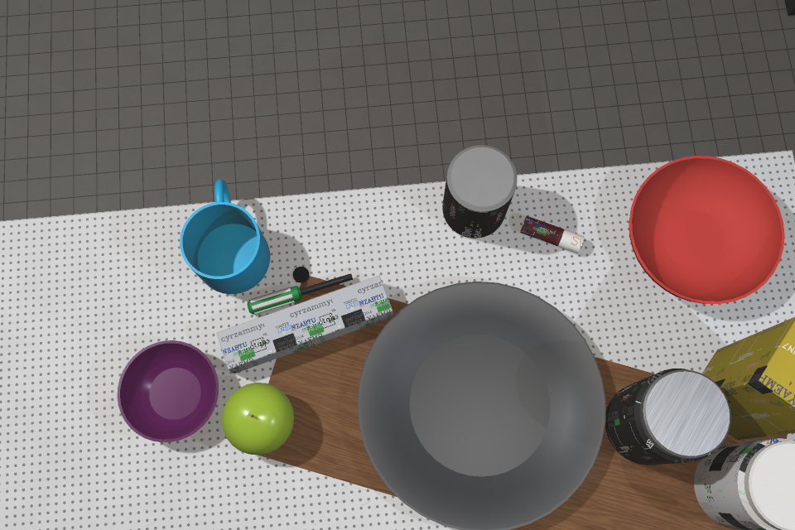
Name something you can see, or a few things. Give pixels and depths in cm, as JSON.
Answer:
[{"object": "bowl", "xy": [167, 391], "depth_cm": 96.0}, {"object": "can", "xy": [479, 190], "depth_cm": 90.4}]

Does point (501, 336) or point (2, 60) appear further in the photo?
point (2, 60)

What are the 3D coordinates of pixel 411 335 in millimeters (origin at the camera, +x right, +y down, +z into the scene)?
(15, 79, 964)

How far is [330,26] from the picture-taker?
1984 millimetres

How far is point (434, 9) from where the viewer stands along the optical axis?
199.3 centimetres

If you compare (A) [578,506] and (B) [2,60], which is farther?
(B) [2,60]

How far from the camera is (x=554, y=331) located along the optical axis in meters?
0.96

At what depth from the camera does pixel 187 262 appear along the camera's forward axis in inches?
36.30

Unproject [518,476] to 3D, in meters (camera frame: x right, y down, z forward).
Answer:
(0.130, 0.227, 0.933)

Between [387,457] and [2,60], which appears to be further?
[2,60]

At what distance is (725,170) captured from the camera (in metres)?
0.99

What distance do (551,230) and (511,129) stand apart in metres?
0.97

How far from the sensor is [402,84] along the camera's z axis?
76.68 inches

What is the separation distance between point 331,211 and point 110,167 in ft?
3.46

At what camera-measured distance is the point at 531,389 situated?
37.74 inches

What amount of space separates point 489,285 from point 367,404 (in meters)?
0.19

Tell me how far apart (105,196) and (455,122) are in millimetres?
781

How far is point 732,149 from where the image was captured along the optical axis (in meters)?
1.91
